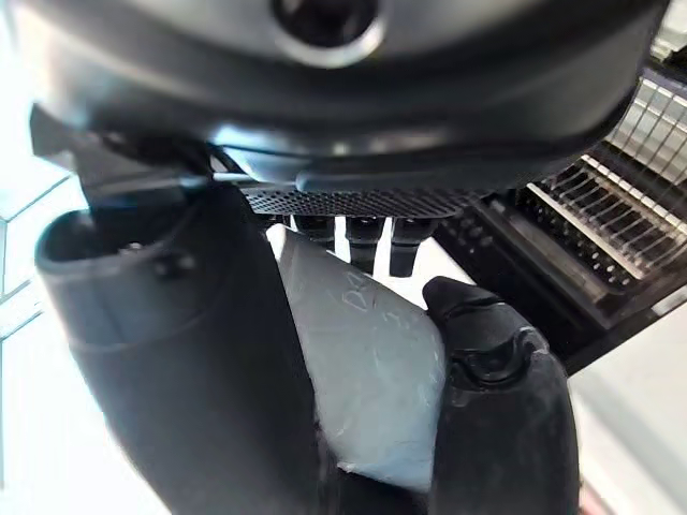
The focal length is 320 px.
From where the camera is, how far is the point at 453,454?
0.246ft

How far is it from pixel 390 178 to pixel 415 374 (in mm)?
52

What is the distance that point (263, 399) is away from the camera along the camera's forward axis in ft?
0.193

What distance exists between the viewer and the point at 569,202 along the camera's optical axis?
1.792 ft

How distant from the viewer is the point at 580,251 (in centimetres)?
50.8

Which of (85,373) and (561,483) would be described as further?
(561,483)

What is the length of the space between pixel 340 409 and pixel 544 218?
0.595 meters

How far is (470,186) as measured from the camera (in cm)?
6.6

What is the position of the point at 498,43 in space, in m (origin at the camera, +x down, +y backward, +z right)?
(-0.028, -0.040, 0.019)

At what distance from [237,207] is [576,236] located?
607 mm

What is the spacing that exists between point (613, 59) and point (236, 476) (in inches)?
3.54

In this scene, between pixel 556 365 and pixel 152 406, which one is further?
pixel 556 365

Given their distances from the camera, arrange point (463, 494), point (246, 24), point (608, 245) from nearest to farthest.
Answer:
point (246, 24) → point (463, 494) → point (608, 245)

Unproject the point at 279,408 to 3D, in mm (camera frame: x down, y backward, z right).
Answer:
(27, -62, -12)

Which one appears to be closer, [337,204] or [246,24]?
[246,24]

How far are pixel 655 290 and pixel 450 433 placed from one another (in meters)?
0.536

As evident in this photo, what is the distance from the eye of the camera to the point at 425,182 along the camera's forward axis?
63 millimetres

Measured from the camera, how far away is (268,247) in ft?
0.212

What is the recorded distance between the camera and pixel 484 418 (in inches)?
3.10

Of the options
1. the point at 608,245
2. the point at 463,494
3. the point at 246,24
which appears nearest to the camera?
the point at 246,24

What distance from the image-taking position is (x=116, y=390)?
0.166ft

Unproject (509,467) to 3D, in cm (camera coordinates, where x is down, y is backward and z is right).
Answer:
(4.4, -7.3, 3.7)

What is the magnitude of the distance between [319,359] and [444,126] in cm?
5.7
